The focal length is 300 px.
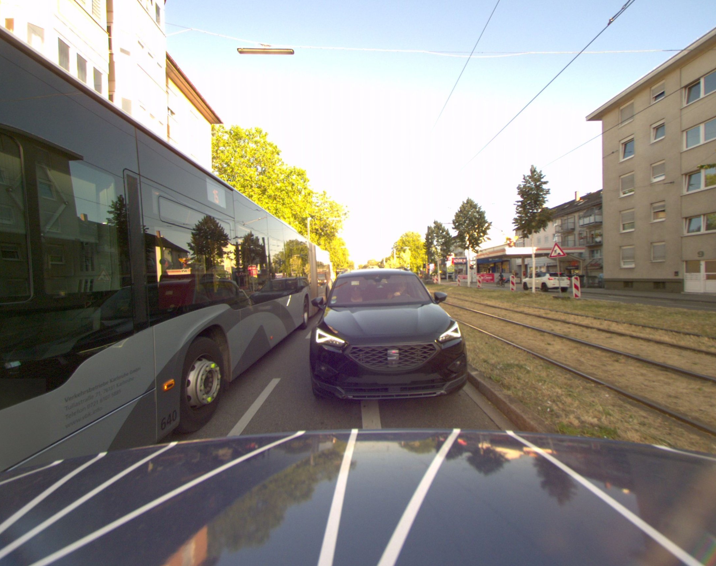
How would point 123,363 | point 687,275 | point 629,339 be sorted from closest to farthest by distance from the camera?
1. point 123,363
2. point 629,339
3. point 687,275

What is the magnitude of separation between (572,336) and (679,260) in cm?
1907

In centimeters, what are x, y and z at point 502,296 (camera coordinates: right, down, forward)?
(897, 86, 1887)

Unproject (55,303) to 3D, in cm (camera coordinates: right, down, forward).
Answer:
(-183, 12, 181)

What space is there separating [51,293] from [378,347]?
8.25 ft

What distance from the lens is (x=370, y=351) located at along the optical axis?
307cm

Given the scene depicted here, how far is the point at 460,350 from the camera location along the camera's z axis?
3.34m

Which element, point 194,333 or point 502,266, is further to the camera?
point 502,266

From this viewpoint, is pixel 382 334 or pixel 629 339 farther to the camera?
pixel 629 339

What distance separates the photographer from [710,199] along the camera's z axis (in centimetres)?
1754

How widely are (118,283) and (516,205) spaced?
19761 millimetres

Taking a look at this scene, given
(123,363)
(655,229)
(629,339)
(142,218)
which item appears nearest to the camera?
(123,363)

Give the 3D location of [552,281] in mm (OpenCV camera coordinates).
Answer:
(15003, -123, 23423)

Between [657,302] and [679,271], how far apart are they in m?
6.04

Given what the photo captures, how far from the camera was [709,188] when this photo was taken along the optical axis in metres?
17.7

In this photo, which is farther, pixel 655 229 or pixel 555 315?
pixel 655 229

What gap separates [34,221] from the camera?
5.36ft

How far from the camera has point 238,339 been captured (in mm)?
4061

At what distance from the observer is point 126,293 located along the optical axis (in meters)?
2.11

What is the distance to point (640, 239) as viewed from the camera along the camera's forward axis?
71.5 feet

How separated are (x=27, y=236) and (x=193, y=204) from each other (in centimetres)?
159

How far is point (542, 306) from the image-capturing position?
13.9 meters

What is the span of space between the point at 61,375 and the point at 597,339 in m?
9.31
